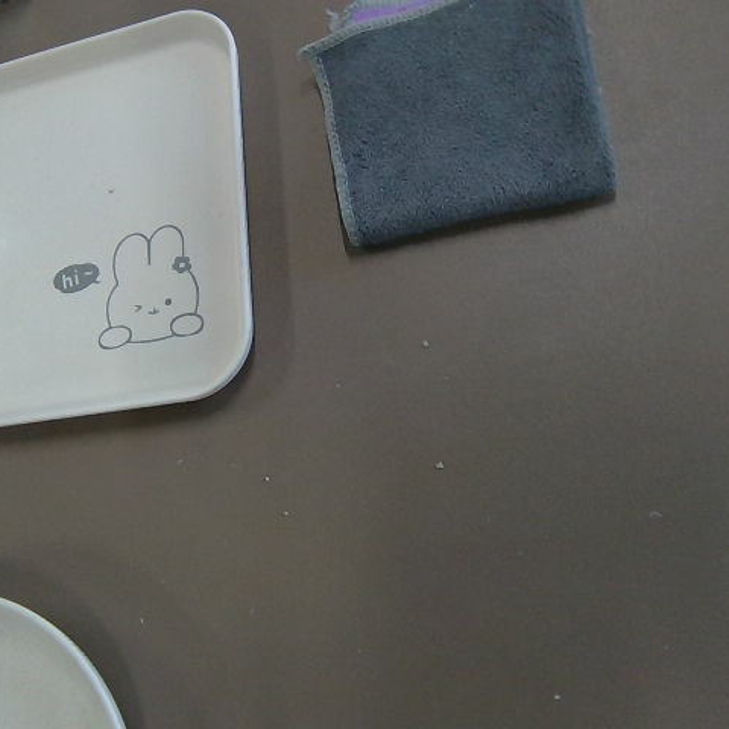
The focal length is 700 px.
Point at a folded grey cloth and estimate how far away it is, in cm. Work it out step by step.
Position in the image: (471, 114)
Endpoints: (327, 132), (594, 76)
Apparent size = √((594 - 327)² + (132 - 76)²) = 273 px
Physical size ≈ 12.5 cm
Depth = focal length × physical size / apparent size = 700 × 12.5 / 273 = 32.1 cm
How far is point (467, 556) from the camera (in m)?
0.294
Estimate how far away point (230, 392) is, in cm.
34.3
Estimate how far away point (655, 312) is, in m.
0.294
